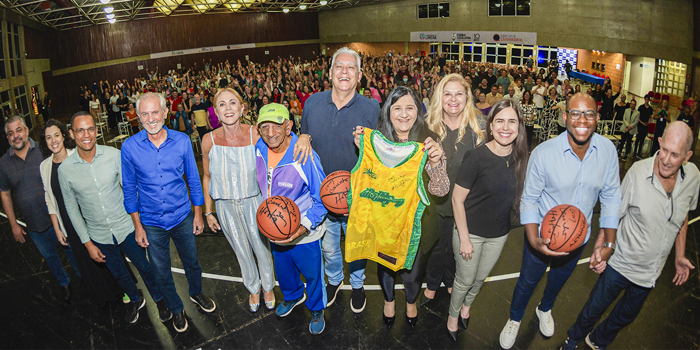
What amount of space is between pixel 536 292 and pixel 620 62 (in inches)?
875

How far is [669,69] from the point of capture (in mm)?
15539

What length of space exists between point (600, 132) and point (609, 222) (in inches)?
337

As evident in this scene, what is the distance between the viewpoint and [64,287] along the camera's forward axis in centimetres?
452

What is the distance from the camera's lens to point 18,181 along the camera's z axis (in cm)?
398

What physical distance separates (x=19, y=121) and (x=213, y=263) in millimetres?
2608

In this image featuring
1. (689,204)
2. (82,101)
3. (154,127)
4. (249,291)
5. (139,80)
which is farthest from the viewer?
(139,80)

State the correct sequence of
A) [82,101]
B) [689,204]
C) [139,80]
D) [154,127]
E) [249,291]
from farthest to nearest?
1. [139,80]
2. [82,101]
3. [249,291]
4. [154,127]
5. [689,204]

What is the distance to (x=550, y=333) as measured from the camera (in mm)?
3582

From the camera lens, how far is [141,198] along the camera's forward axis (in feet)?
11.6

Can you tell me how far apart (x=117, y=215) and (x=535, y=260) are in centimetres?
373

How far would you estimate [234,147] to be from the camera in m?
3.50

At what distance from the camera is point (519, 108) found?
121 inches

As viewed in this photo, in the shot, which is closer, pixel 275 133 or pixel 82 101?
pixel 275 133

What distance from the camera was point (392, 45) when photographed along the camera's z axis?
108ft

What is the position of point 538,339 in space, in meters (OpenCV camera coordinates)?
(1.73, 1.50, 3.58)

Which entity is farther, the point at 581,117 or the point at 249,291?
the point at 249,291

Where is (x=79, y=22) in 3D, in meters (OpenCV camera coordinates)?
(-16.91, -9.53, 24.52)

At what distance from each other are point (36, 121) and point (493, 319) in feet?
75.1

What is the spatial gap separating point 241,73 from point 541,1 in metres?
16.9

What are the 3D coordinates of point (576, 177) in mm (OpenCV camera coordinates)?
(1677, 18, 2900)

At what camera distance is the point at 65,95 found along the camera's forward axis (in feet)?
84.2
